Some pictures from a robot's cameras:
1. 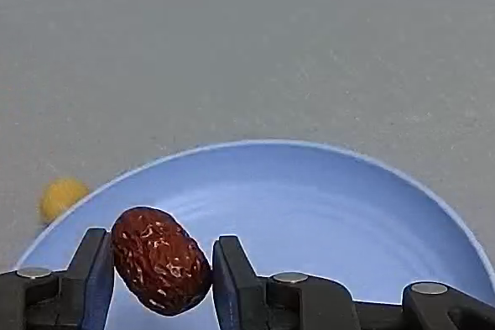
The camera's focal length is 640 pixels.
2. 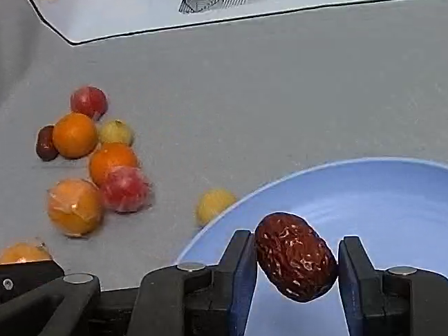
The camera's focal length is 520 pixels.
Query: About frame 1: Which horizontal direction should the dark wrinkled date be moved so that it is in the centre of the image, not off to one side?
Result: right
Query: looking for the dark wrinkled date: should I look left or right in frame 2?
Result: right
